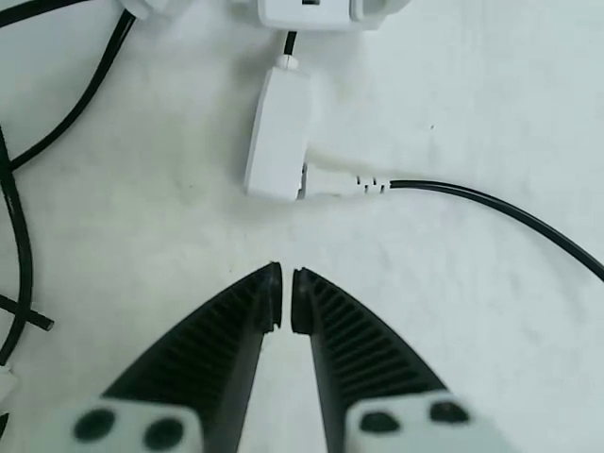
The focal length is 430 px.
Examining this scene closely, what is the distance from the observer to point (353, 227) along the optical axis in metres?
0.20

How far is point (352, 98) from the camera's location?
0.600 ft

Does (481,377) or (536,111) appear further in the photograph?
(481,377)

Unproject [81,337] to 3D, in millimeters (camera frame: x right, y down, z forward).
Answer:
(-109, 60, 219)

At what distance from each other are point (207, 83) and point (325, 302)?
11.5 cm

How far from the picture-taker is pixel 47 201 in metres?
0.20

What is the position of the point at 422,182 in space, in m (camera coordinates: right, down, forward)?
(0.055, -0.016, 0.185)

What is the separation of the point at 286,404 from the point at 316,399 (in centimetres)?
1.6

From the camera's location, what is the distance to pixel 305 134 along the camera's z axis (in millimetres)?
161

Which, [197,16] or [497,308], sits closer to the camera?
[197,16]

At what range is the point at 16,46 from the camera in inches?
7.34

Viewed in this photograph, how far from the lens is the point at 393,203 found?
0.631 ft

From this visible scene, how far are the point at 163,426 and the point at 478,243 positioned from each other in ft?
0.53

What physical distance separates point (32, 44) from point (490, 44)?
193mm

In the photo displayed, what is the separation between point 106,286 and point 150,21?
0.12 meters

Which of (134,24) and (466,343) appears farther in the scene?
(466,343)

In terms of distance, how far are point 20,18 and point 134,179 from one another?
82mm

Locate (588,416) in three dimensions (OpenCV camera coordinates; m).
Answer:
(0.145, 0.098, 0.211)

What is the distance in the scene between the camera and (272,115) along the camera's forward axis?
0.519 ft

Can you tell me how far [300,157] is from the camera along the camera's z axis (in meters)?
0.16

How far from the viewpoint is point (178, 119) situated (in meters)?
0.19
